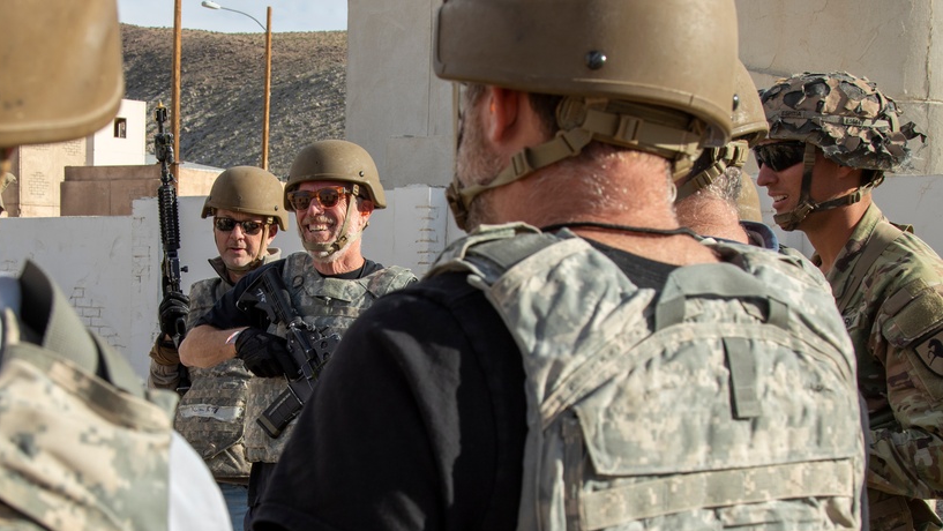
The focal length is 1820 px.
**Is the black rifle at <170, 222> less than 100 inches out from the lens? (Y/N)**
N

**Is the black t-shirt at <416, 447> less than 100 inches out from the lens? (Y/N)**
Y

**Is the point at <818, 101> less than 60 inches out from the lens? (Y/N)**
N

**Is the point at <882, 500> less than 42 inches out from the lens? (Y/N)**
N

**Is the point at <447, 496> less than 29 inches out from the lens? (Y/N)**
N

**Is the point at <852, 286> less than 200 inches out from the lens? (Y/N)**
Y

